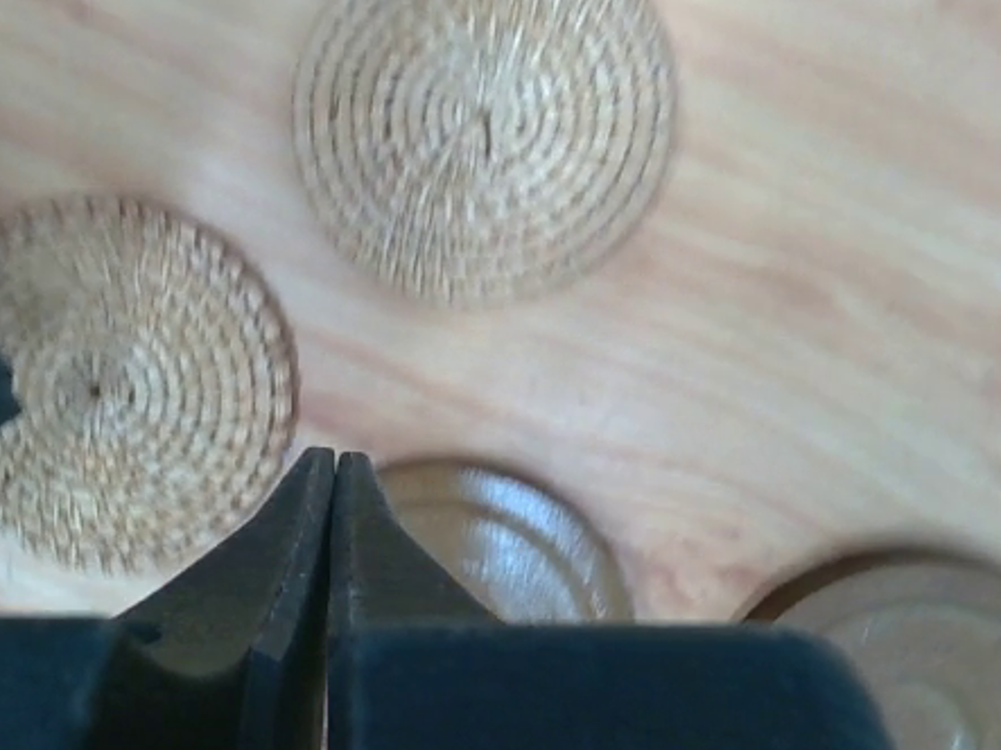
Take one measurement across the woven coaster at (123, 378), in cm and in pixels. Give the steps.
True span ≈ 11.1 cm
Edges: (103, 196), (118, 577)
Span in pixels = sqrt((118 - 103)^2 + (577 - 196)^2) = 381 px
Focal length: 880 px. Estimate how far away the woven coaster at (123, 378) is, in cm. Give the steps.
Distance from the camera = focal length * true span / span in pixels = 880 * 11.1 / 381 = 25.6 cm
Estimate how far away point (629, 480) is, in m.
0.246
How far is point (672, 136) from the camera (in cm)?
23.1
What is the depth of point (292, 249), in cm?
24.2
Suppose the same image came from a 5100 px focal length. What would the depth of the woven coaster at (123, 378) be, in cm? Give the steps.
Distance from the camera = focal length * true span / span in pixels = 5100 * 11.1 / 381 = 148.6 cm
